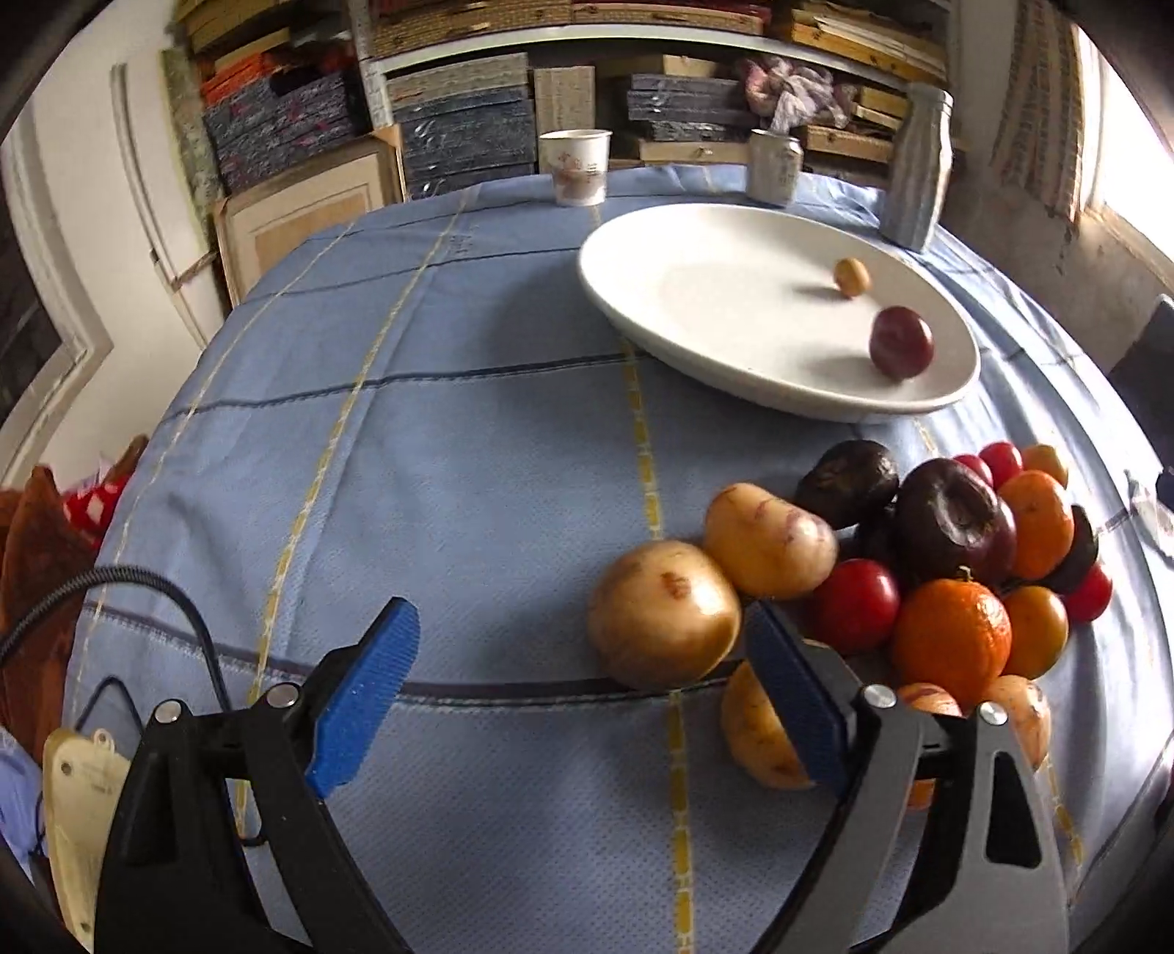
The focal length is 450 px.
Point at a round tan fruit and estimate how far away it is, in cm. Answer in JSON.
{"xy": [662, 614], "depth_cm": 11.2}
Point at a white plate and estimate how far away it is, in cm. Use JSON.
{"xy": [727, 293], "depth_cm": 26.4}
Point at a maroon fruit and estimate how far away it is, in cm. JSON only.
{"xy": [902, 339], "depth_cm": 18.0}
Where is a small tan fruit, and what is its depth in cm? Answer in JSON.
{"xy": [756, 737], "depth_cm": 9.7}
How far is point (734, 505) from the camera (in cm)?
13.1
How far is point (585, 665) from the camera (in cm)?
13.8
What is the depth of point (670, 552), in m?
0.124
